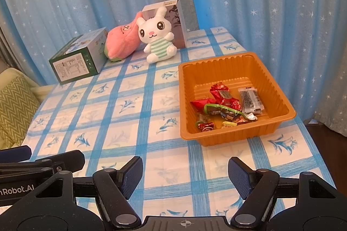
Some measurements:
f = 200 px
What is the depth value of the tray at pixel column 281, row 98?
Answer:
around 0.378 meters
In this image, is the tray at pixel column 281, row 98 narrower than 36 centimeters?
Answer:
yes
